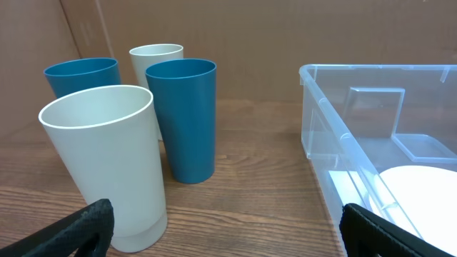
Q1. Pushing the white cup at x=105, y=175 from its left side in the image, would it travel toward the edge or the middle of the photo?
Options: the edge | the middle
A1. the middle

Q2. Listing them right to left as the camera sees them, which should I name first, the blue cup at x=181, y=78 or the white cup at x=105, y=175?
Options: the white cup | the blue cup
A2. the blue cup

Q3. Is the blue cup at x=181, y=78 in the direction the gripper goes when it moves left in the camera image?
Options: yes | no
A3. yes

